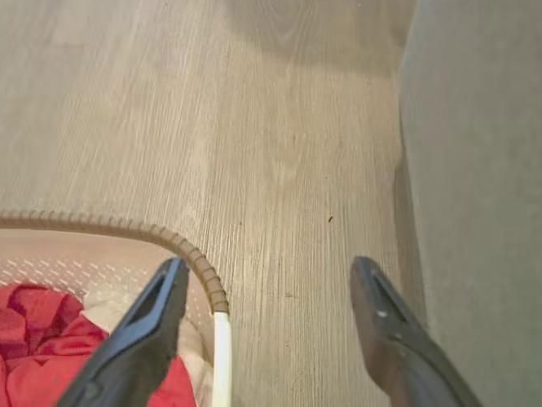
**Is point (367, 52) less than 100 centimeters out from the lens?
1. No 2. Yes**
2.

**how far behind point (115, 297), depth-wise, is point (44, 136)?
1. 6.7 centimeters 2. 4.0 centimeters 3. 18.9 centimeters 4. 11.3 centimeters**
3.

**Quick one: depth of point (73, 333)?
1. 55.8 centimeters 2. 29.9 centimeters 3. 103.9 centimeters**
2.

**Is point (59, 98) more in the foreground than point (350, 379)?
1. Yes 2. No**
2.

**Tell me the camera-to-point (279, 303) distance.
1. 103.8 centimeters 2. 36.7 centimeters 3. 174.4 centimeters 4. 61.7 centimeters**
2.

